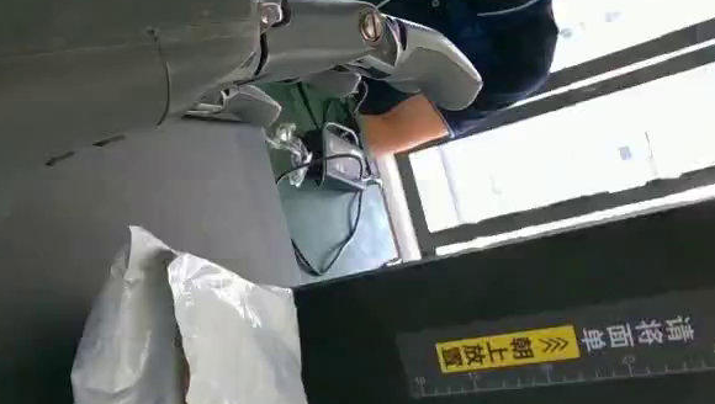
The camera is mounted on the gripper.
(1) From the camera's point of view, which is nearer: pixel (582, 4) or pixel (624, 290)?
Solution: pixel (624, 290)
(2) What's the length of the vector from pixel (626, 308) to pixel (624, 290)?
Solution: 11 millimeters
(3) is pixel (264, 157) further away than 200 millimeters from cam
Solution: yes
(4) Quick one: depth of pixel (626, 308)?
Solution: 321 millimeters
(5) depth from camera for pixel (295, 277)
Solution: 471 millimeters
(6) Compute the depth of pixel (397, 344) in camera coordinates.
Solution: 379 millimeters
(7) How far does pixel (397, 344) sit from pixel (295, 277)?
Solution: 130 millimeters
